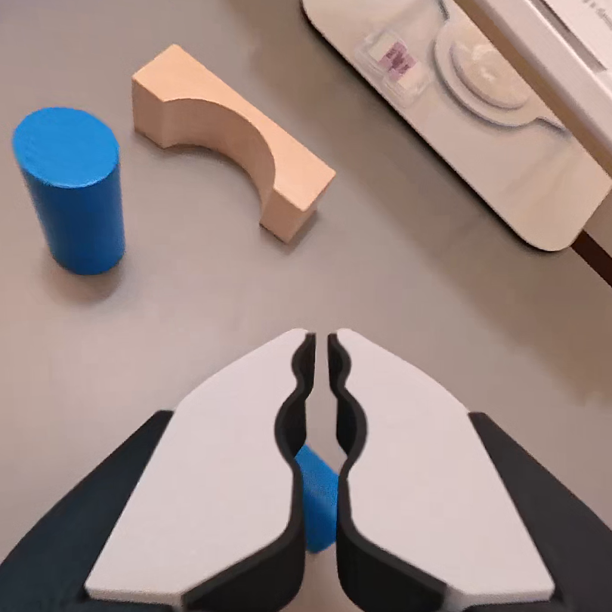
Which is closer: the taller blue cylinder at <70, 187>, the pale wooden arch block at <231, 143>?
A: the taller blue cylinder
B: the pale wooden arch block
Answer: A
Need depth of the spot at pixel <414, 268> from the camera.
A: 80.9 centimeters
B: 46.1 centimeters
C: 141.9 centimeters
D: 26.3 centimeters
Answer: D
Tell me which of the spot at pixel <509, 581> and the spot at pixel <346, 0> sits nearer to the lens.
A: the spot at pixel <509, 581>
B: the spot at pixel <346, 0>
Answer: A
Tell me: the spot at pixel <117, 69> or the spot at pixel <464, 207>, which is nearer the camera?
A: the spot at pixel <117, 69>
B: the spot at pixel <464, 207>
Answer: A
Please compare the spot at pixel <138, 13> and the spot at pixel <131, 492> and say which is nearer to the camera.
A: the spot at pixel <131, 492>
B: the spot at pixel <138, 13>
Answer: A
